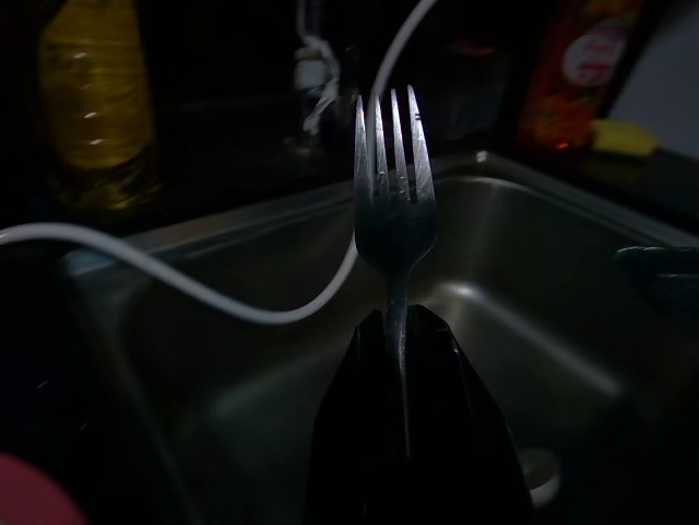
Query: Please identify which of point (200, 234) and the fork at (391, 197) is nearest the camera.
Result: fork at (391, 197)
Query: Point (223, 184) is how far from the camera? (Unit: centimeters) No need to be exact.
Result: 41
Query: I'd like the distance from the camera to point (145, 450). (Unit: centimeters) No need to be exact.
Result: 21
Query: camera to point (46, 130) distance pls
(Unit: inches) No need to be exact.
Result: 13
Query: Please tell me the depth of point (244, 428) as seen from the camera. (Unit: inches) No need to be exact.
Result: 17
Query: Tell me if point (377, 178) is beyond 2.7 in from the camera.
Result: yes
